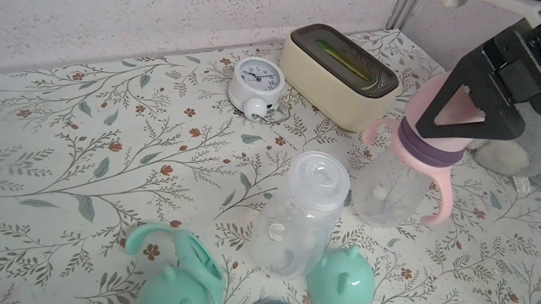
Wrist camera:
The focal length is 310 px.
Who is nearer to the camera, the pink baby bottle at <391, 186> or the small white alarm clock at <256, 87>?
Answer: Closer: the pink baby bottle
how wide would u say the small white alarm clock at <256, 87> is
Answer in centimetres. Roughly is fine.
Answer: Best guess: 7 centimetres.
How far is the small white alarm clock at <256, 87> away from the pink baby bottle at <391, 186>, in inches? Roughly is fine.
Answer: About 9 inches, straight-line.
